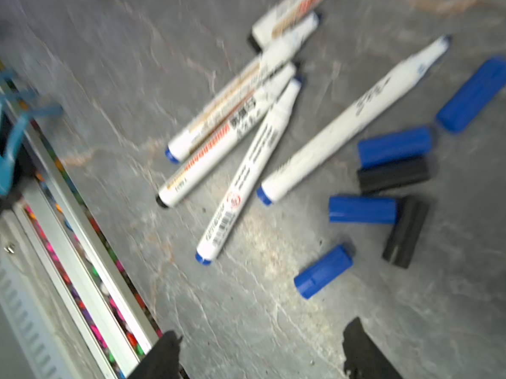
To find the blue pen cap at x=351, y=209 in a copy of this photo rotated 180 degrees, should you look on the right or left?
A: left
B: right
A
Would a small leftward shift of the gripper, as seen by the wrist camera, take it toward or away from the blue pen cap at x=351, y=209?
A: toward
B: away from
B
